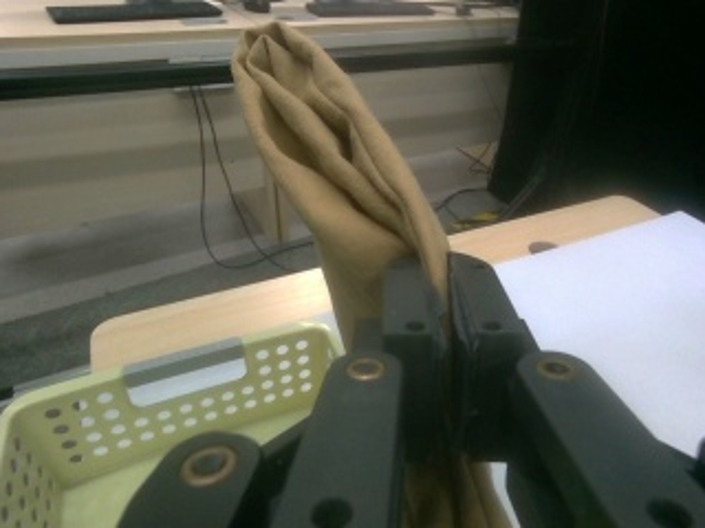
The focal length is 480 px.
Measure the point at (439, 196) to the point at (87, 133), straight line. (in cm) Roughly 133.7 cm
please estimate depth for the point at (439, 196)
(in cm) Roughly 208.1 cm
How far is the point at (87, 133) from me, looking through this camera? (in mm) Roughly 1265 mm
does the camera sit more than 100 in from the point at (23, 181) No
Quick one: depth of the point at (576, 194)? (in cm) Roughly 155.0 cm
